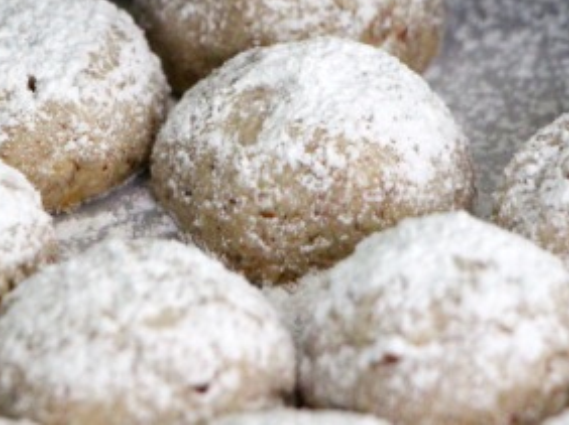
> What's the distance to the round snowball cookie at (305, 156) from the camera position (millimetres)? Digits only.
291
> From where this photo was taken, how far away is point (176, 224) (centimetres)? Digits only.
30.6
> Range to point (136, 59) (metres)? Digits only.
0.313
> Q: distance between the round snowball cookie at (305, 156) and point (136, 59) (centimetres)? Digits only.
3.1
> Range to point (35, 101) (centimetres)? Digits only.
30.2
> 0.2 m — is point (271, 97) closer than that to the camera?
no
